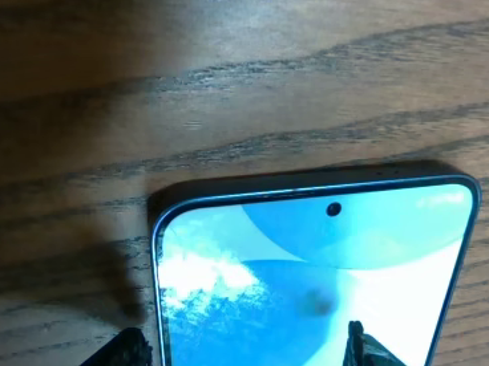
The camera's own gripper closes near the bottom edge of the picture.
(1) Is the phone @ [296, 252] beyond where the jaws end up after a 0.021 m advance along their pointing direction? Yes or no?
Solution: no
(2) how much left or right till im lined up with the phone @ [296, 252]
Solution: 1.1 cm right, roughly.
